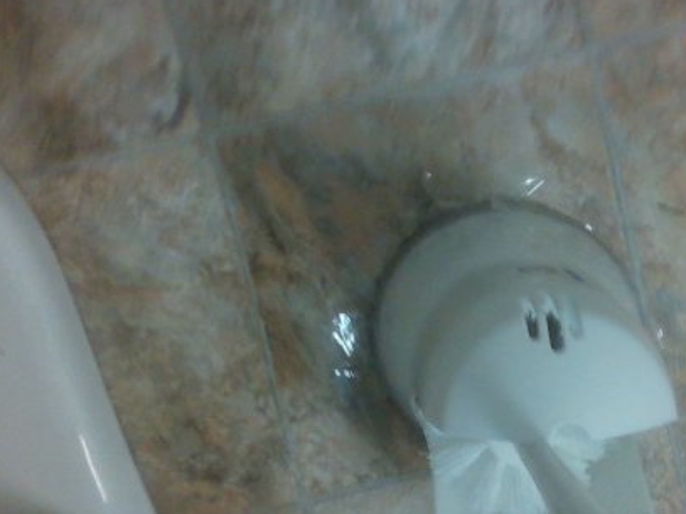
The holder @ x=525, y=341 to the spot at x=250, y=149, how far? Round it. 0.22 metres
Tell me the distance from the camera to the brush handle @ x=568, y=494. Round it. 0.31 metres
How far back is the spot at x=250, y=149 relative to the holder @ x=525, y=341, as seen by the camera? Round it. 0.16 metres
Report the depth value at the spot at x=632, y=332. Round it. 0.36 metres
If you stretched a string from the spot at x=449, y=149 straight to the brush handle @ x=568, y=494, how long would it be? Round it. 0.25 metres
